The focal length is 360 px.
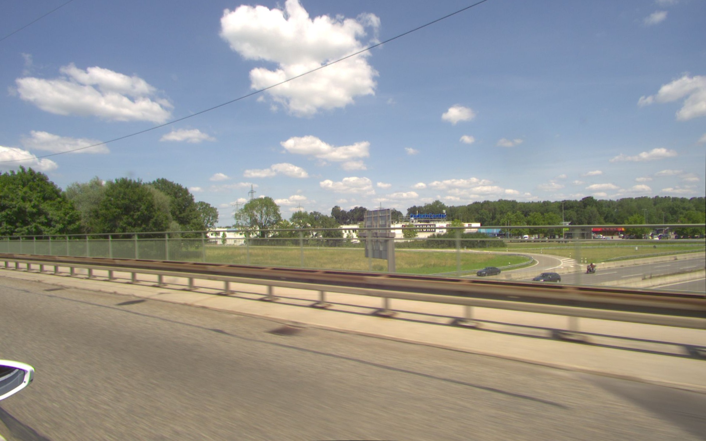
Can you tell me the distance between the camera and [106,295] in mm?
8748

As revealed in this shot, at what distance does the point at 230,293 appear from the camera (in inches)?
318

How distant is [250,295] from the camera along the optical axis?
7932mm

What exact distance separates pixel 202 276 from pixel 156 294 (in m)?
1.37

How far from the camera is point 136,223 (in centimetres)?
6630

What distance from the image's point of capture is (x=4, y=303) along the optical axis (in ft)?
26.0

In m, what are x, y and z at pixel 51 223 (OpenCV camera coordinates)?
(-37.06, -0.38, 44.31)

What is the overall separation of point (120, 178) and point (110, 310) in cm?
7213

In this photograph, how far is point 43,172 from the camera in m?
46.9

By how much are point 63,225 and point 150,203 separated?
23.5 m

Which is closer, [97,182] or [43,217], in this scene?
[43,217]

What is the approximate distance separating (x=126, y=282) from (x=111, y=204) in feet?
208

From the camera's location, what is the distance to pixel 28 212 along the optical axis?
40.2 metres

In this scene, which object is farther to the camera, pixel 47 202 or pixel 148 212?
pixel 148 212

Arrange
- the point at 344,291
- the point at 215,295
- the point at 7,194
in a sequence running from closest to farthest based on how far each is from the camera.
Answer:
the point at 344,291 < the point at 215,295 < the point at 7,194

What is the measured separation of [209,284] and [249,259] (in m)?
2.98

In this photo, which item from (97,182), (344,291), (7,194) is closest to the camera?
(344,291)

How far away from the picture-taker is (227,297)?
308 inches

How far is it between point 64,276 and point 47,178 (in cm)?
4510

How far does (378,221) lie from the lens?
3135 cm

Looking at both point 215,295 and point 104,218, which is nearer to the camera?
point 215,295

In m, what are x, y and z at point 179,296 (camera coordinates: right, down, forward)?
(-3.87, 1.48, 8.04)

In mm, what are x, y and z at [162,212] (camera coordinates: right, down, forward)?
(-37579, -2732, 71101)
